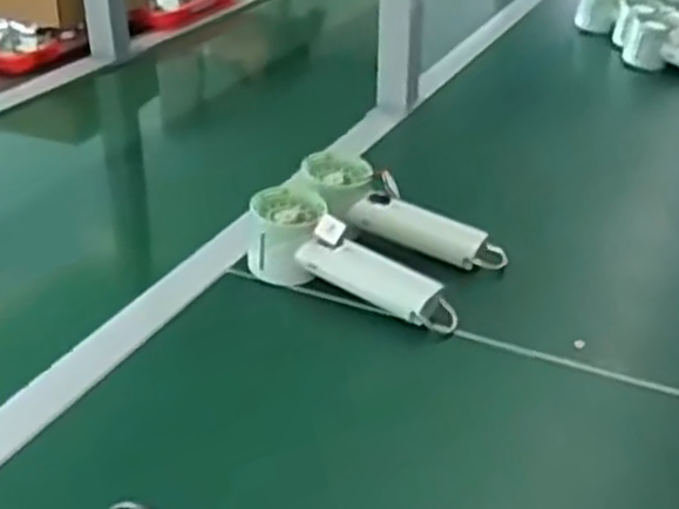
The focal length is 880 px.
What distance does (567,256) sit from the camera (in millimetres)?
1574

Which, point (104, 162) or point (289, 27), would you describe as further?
point (289, 27)

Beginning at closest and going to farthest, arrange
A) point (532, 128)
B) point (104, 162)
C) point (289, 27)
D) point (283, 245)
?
point (283, 245) → point (104, 162) → point (532, 128) → point (289, 27)

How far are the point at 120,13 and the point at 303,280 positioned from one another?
68.7cm

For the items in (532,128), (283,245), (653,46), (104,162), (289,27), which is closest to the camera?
(283,245)

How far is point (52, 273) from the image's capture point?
146.2 centimetres

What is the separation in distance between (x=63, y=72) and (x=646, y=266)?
966 mm

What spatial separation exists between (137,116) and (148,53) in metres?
0.096

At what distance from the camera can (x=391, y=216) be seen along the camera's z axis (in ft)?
2.567

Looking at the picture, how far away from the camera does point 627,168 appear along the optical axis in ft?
4.646

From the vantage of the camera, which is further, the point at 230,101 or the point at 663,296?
the point at 230,101

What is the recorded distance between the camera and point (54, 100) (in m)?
1.335

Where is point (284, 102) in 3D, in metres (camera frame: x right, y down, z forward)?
(-0.160, -0.443, 2.583)

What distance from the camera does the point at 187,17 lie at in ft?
4.732

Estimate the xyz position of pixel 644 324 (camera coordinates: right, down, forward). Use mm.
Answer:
(522, 120, 1502)

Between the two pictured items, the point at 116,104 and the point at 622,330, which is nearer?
the point at 116,104

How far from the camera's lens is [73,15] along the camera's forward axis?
4.156 feet

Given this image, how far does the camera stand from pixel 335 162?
81.3 cm

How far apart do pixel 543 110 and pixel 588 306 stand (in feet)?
1.184

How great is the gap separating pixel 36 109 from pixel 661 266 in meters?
1.015

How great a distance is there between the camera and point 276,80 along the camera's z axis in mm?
2545

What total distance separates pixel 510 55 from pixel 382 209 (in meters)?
0.825

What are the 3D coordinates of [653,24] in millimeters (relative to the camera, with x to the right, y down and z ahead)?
(450, -330, 1256)
